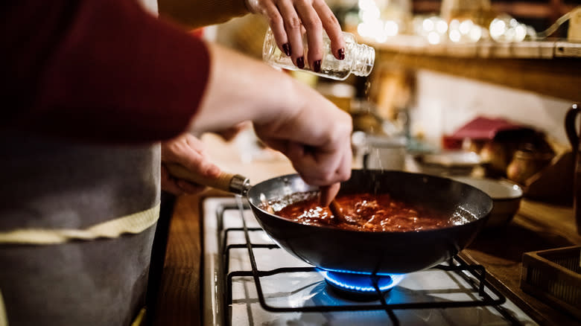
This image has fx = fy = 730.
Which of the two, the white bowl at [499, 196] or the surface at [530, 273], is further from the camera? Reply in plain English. It's the white bowl at [499, 196].
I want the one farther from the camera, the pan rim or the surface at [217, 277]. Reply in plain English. The surface at [217, 277] is the more distant one.
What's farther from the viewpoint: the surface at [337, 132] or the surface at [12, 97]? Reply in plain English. The surface at [337, 132] is further.
